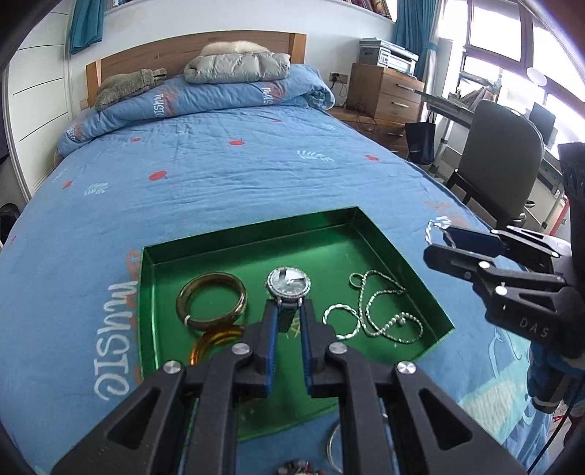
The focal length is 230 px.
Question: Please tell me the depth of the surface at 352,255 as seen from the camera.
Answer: 28.9 centimetres

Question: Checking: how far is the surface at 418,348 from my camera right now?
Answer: 19.8 centimetres

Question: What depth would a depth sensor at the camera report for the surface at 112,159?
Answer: 50.4 centimetres

